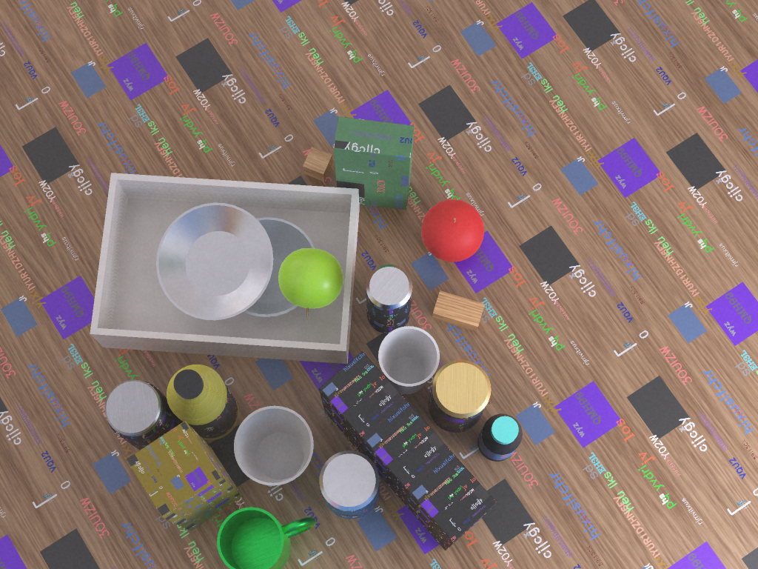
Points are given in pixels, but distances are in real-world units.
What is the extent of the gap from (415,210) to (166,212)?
0.313 metres

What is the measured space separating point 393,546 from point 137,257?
0.475 meters

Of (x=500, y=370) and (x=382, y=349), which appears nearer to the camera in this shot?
(x=382, y=349)

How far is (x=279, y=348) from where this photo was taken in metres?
1.466

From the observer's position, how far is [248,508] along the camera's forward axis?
4.489 ft

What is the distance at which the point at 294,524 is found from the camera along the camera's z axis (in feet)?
4.523

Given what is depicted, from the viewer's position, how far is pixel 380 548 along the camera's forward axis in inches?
57.86

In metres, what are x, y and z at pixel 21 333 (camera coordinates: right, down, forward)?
(-0.440, 0.060, 1.537)

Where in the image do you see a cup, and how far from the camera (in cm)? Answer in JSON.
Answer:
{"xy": [273, 445], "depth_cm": 149.7}

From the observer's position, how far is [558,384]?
1520mm

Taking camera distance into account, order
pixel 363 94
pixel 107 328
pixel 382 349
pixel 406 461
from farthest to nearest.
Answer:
pixel 363 94, pixel 107 328, pixel 382 349, pixel 406 461

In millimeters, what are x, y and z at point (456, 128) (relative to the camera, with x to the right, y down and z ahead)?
(99, -200, 1607)

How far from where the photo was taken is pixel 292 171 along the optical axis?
1.591m

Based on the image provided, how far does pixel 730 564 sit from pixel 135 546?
69.8cm

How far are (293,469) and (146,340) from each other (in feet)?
0.759

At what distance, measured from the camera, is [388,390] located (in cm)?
135.3

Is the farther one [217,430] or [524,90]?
[524,90]

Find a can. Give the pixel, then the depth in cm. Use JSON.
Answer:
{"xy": [459, 396], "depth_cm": 139.3}

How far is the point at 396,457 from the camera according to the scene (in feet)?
4.378
